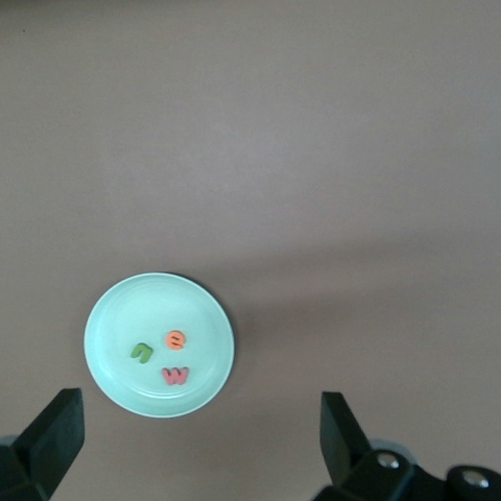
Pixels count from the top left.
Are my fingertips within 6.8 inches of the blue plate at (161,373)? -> No.
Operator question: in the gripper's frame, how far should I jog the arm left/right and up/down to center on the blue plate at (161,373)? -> Left 3.3 inches; down 6.0 inches.
